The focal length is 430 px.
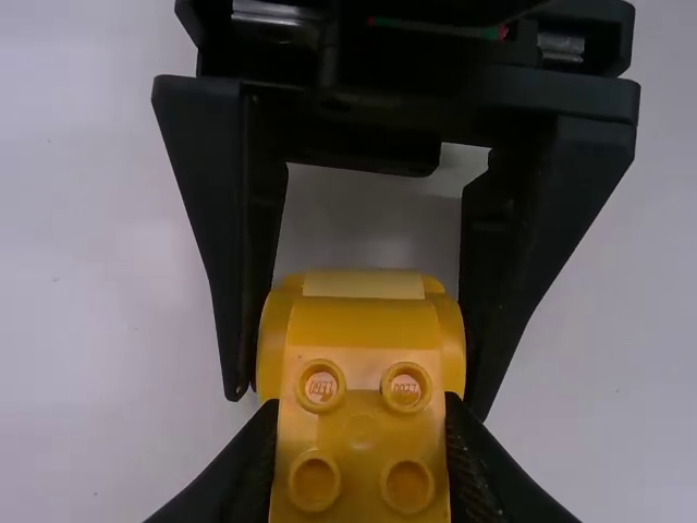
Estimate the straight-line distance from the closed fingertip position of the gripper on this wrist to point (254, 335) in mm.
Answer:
35

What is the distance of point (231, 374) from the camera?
0.105 meters

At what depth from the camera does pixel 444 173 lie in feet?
0.544

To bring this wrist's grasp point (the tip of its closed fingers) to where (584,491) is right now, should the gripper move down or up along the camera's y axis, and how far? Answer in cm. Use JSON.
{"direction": "down", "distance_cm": 3.3}

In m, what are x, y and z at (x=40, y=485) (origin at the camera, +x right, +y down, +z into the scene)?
(-0.092, 0.063, 0.122)

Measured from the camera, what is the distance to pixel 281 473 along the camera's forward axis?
3.02 inches

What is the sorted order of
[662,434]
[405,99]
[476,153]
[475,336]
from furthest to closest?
[476,153] > [662,434] > [475,336] > [405,99]

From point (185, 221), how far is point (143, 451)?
7.7 centimetres

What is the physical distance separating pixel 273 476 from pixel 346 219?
0.097 m

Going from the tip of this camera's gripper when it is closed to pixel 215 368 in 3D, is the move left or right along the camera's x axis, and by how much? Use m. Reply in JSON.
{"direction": "left", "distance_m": 0.046}

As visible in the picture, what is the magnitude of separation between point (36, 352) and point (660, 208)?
0.228m

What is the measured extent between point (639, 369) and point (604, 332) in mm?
15

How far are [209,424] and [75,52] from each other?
6.77 inches

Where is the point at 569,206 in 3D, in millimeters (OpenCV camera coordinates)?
(45, -12, 89)

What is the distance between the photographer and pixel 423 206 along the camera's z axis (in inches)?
6.30

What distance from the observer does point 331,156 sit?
12.0 cm

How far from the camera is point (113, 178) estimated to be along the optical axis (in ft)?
0.530

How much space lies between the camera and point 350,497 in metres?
0.075

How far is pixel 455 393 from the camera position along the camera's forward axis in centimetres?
9.0

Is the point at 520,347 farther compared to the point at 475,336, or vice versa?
the point at 520,347

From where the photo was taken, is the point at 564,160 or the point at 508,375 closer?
the point at 564,160

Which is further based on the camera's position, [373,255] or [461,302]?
[373,255]

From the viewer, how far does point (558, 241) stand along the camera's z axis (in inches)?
3.62

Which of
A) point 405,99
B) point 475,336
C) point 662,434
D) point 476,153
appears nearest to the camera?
point 405,99

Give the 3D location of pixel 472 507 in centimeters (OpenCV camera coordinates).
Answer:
(1.7, 3.7, 6.4)

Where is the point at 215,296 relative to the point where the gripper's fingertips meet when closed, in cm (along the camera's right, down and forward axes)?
(-3.3, -2.7, 0.3)

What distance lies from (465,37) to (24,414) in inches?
6.27
